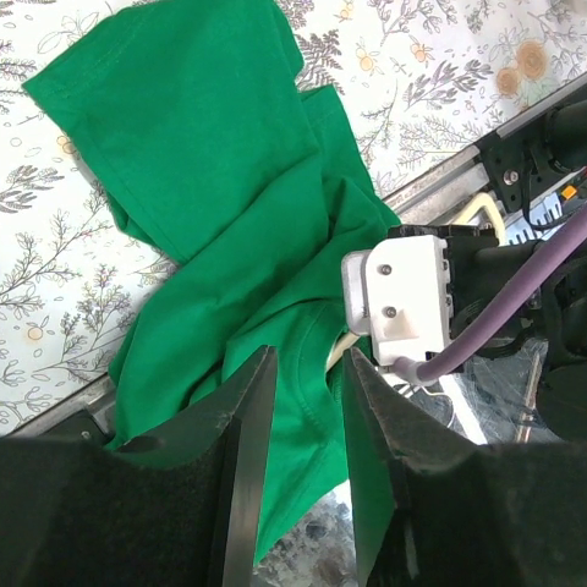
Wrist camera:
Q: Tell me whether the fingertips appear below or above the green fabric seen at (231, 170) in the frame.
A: below
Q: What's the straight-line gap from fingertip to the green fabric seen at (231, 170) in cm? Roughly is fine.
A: 22
